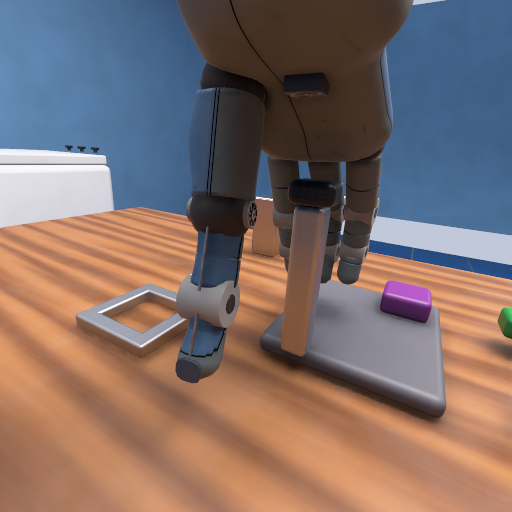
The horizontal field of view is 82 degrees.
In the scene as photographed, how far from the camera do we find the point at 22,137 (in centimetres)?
214.4

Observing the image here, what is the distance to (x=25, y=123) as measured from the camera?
2142 mm

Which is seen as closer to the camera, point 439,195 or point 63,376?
point 63,376

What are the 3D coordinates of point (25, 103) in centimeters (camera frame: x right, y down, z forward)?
(-166.2, -109.9, 211.8)

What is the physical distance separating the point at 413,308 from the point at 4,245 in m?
0.663

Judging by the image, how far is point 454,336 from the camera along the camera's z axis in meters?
0.336

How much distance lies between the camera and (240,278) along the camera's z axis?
17.89 inches

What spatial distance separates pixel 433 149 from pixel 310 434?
5664 millimetres

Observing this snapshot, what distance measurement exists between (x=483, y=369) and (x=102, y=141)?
3.101 meters

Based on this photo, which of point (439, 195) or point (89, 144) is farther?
point (439, 195)

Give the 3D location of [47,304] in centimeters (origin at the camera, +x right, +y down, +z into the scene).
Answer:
(-24.8, 5.8, 34.9)

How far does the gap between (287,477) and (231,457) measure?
0.036 meters

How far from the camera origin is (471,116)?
14.490 ft

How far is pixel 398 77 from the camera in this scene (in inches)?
186.15

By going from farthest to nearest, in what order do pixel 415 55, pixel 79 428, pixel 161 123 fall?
pixel 415 55, pixel 161 123, pixel 79 428

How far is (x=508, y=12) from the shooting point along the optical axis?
3.954 meters

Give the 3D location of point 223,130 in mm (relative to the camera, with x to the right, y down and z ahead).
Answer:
(-18, -68, 159)

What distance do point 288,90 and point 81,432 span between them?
9.76 inches

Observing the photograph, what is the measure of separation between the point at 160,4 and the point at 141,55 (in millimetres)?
570

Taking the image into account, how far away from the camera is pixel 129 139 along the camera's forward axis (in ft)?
9.519

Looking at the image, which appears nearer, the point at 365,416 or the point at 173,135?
the point at 365,416

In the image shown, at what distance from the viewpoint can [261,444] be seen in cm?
19.7

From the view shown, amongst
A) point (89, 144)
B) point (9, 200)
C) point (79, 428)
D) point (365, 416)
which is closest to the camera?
point (79, 428)
